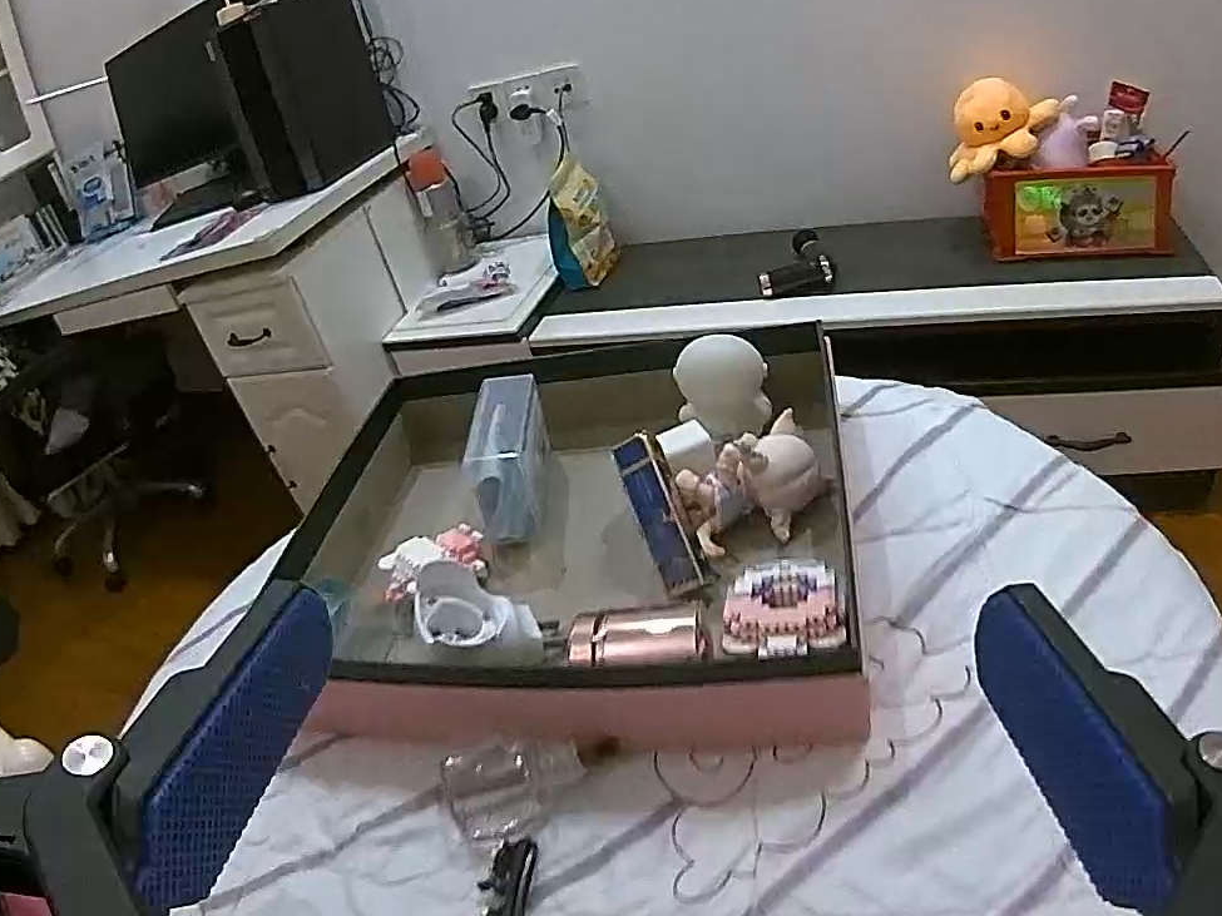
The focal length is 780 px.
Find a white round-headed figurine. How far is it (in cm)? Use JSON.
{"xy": [722, 375], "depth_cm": 40.0}
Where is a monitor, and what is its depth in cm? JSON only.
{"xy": [164, 80], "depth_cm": 142.3}
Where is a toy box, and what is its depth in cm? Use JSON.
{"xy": [1104, 204], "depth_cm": 104.3}
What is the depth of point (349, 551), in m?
0.400
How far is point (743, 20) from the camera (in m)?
1.251
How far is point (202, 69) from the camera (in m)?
1.383
